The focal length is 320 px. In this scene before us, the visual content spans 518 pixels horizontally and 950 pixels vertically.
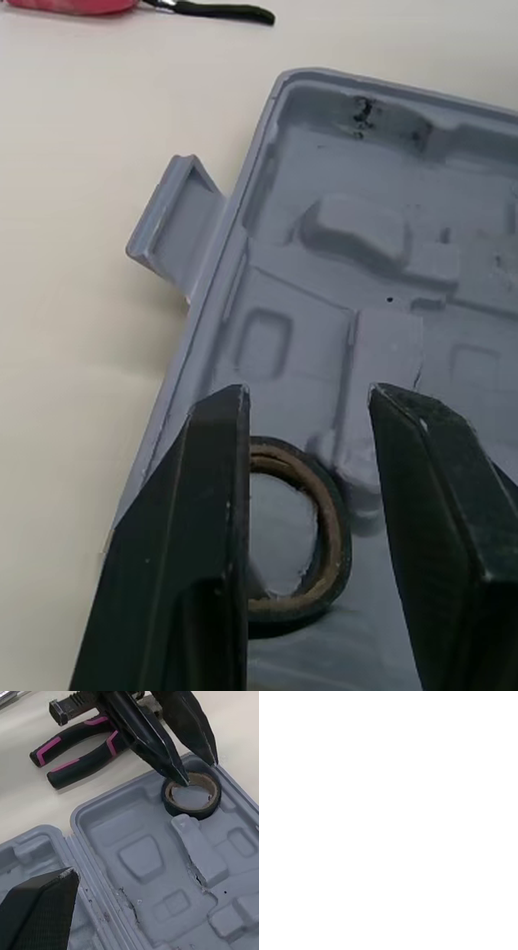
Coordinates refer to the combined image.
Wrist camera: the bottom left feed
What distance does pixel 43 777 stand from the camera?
11.60 inches

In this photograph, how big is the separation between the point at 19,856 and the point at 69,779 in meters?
0.078

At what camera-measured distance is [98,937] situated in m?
0.191

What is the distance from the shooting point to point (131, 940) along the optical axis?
0.187 m

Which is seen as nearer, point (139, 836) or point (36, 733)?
point (139, 836)

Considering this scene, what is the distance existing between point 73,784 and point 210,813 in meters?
0.123

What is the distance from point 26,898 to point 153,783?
189mm

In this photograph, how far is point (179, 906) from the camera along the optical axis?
20.1cm

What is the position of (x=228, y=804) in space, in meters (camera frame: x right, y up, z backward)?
(0.074, 0.012, -0.237)

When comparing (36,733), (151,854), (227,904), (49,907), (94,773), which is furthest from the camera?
(36,733)

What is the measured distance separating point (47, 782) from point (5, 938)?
240mm

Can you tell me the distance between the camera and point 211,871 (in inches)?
8.03

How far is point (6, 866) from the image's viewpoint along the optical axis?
238 mm

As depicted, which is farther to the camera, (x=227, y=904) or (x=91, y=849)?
(x=91, y=849)

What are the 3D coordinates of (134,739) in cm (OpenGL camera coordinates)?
(0.3, 5.0, -20.3)

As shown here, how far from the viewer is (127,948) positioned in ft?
0.601

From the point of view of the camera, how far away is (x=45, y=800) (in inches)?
11.03
